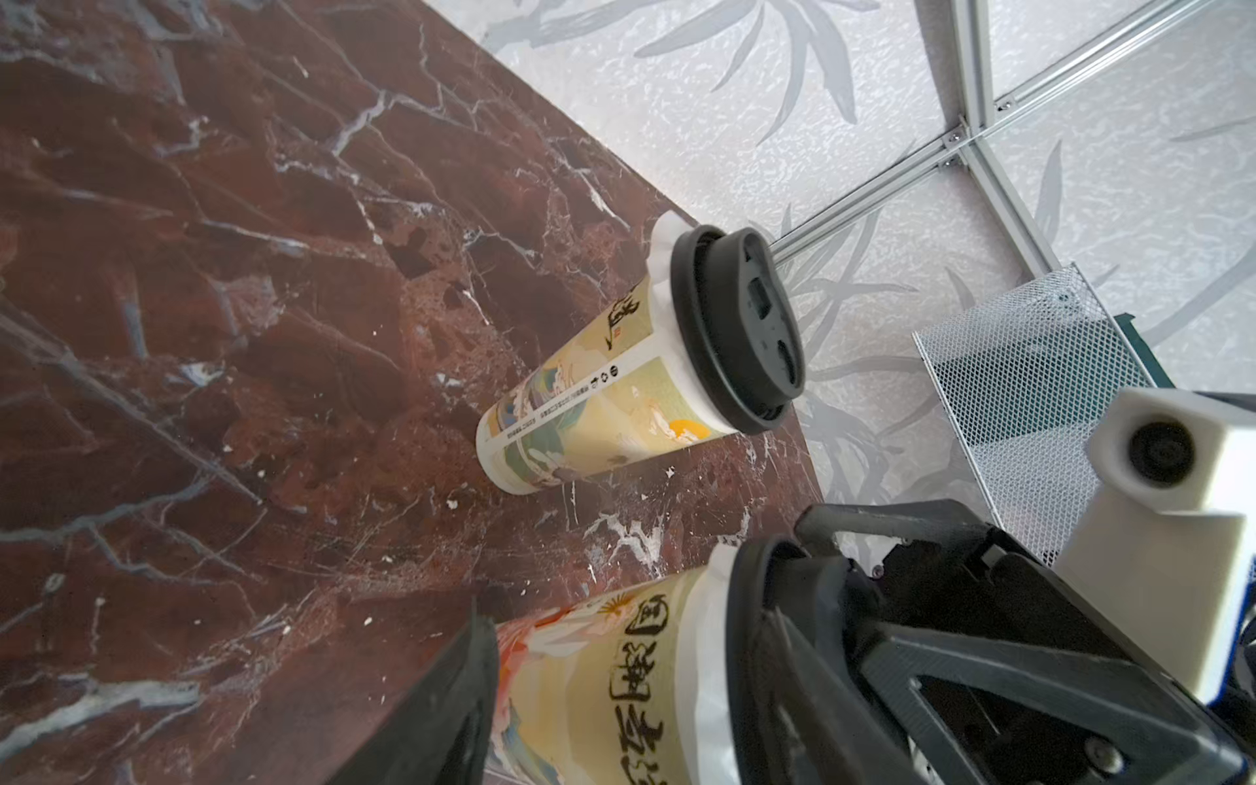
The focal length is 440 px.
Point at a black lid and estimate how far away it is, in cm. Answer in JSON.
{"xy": [734, 314], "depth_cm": 16.2}
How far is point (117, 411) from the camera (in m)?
0.166
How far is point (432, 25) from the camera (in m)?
0.386
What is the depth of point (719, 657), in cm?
12.2
